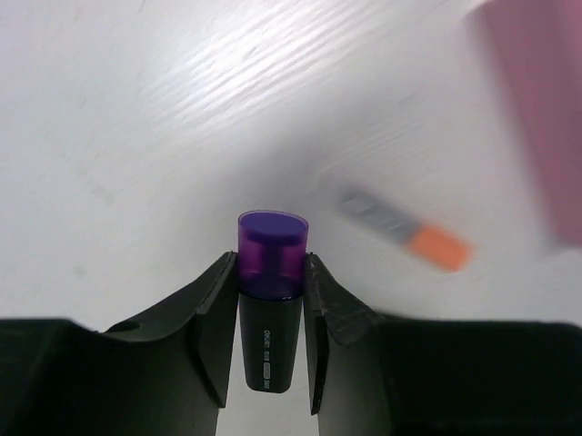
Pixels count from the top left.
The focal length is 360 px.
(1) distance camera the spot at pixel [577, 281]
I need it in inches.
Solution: 10.3in
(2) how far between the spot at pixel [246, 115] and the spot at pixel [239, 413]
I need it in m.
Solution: 0.243m
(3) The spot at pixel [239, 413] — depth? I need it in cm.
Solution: 30.1cm
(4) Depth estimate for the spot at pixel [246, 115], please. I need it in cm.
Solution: 21.7cm
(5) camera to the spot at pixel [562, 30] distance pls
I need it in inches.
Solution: 7.9in
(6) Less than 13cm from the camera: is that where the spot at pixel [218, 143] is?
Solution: no
